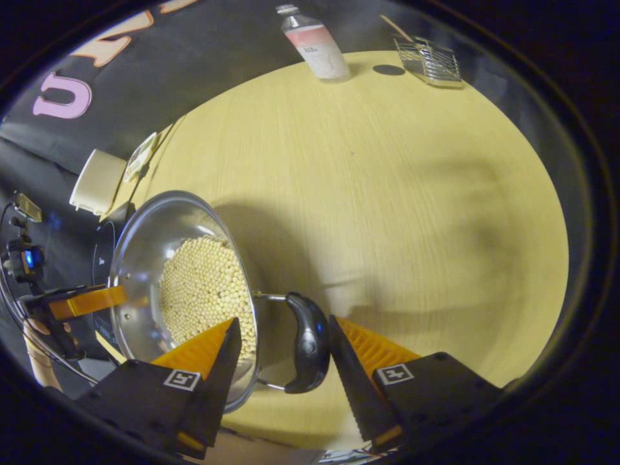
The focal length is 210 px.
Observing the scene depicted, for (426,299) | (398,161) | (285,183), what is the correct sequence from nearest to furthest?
(426,299) < (398,161) < (285,183)

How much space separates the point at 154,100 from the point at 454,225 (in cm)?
68.7

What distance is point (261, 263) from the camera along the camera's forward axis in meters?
0.22

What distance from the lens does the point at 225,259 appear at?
0.706ft

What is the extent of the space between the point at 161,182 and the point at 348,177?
39.3 centimetres

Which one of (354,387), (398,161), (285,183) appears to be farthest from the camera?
(285,183)

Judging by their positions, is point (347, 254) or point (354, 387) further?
point (347, 254)

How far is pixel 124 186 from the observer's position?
17.92 inches

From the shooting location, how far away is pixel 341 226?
19.7cm

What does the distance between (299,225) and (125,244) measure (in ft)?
0.83

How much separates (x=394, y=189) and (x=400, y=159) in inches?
1.62

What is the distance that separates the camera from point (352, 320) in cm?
16.9

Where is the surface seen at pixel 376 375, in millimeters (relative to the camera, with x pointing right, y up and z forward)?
(32, -68, 66)

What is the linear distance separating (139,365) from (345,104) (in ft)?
1.17

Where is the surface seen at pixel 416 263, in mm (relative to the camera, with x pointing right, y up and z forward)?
(95, -30, 164)

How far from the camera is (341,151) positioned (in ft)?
0.72

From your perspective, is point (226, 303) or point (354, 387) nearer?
point (354, 387)

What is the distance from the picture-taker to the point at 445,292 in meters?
0.15

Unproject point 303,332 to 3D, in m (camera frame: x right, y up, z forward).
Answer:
(-0.002, -0.067, 0.110)

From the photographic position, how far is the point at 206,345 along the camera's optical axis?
0.09 metres

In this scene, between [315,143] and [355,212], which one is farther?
[315,143]

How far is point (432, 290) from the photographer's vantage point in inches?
6.00

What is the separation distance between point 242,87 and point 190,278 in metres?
0.48
